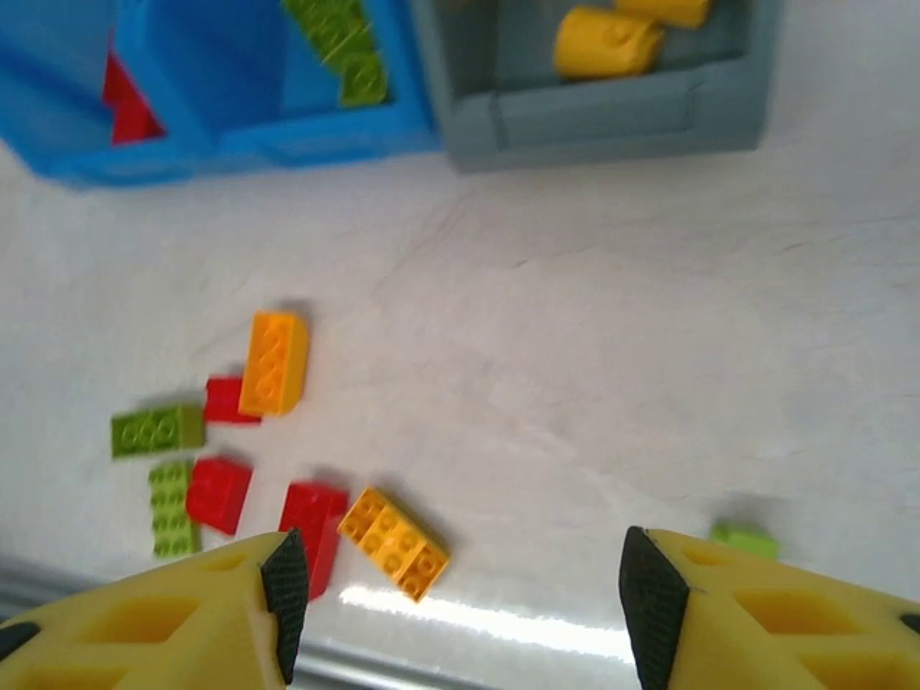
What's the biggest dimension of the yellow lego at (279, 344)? 0.065 m
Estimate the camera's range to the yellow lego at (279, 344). 0.354 m
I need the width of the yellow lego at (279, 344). 0.037 m
